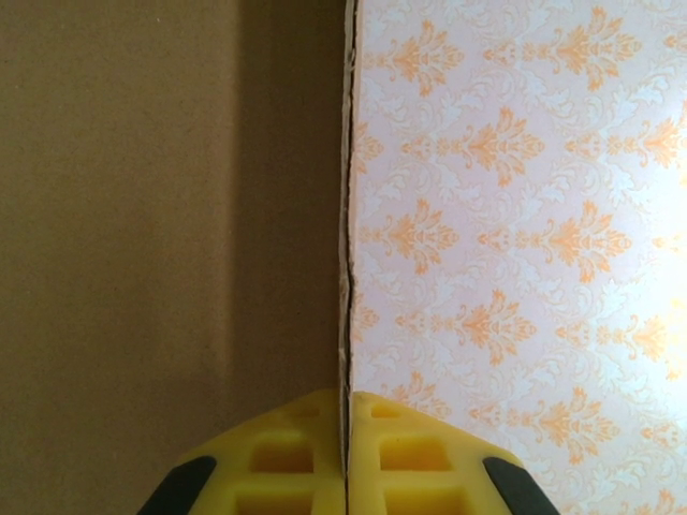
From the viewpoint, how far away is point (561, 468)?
32.6 cm

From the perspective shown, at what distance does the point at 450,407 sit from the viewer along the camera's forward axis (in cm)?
34.3

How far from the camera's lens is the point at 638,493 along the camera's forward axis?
12.38 inches

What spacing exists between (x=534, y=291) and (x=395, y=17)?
247mm

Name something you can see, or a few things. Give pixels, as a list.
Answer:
- brown panel [161, 215]

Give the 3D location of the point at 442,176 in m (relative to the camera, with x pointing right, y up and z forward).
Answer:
(0.076, 0.062, 0.338)

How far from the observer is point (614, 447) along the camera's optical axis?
1.039ft

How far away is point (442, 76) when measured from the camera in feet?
1.10

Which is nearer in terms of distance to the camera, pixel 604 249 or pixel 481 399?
pixel 604 249

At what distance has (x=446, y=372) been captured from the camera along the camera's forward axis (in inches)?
13.51

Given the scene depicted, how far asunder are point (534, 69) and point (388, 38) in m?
0.12

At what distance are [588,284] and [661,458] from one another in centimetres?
13.9

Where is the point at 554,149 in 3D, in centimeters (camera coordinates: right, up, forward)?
(15.8, 8.0, 31.9)

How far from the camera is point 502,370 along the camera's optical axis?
1.093 ft

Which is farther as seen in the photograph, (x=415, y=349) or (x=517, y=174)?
(x=415, y=349)

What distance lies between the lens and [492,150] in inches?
12.94

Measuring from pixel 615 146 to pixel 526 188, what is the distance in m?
0.07
